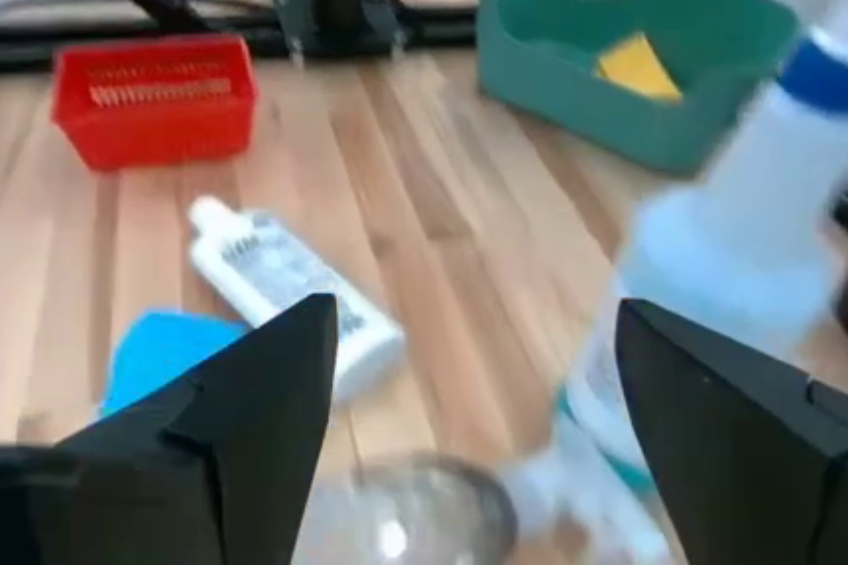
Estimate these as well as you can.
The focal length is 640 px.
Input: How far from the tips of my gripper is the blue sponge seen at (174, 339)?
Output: 316 millimeters
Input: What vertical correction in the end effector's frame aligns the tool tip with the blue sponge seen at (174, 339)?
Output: down by 147 millimeters
